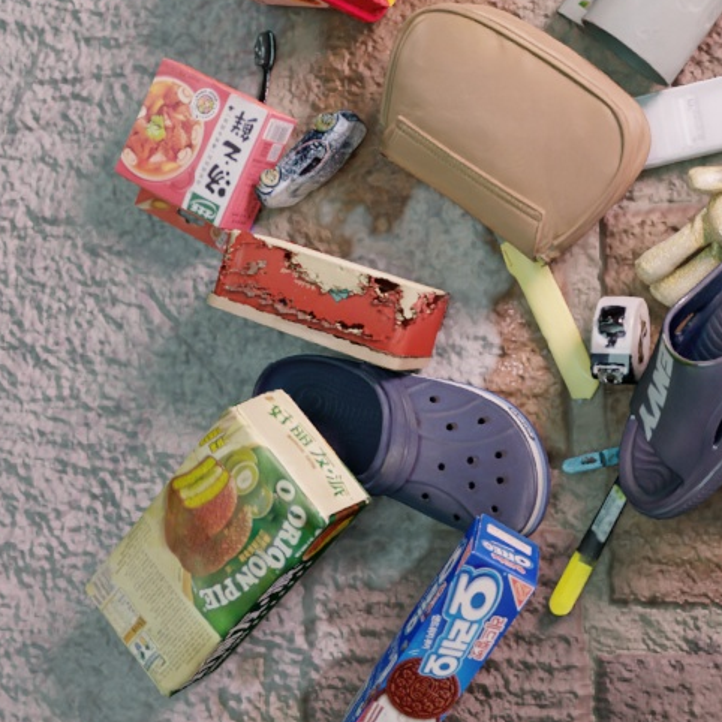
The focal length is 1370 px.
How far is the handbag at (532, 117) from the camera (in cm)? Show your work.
Edge pixels: (395, 43), (619, 202)
True size ≈ 20.7 cm
Size in the image = sqrt((619 - 395)^2 + (202 - 43)^2) = 275 px
Distance from the camera = focal length * true size / size in the image = 1370 * 20.7 / 275 = 103.1 cm
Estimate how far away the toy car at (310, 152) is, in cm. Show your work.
Edge pixels: (356, 114), (265, 208)
True size ≈ 10.4 cm
Size in the image = sqrt((356 - 265)^2 + (208 - 114)^2) = 131 px
Distance from the camera = focal length * true size / size in the image = 1370 * 10.4 / 131 = 108.8 cm
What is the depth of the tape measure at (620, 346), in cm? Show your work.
Edge pixels: (620, 296), (620, 384)
True size ≈ 6.6 cm
Size in the image = 384 - 296 = 88 px
Distance from the camera = focal length * true size / size in the image = 1370 * 6.6 / 88 = 102.8 cm
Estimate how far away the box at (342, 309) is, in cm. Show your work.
Edge pixels: (220, 267), (438, 335)
True size ≈ 17.6 cm
Size in the image = sqrt((438 - 220)^2 + (335 - 267)^2) = 228 px
Distance from the camera = focal length * true size / size in the image = 1370 * 17.6 / 228 = 105.8 cm
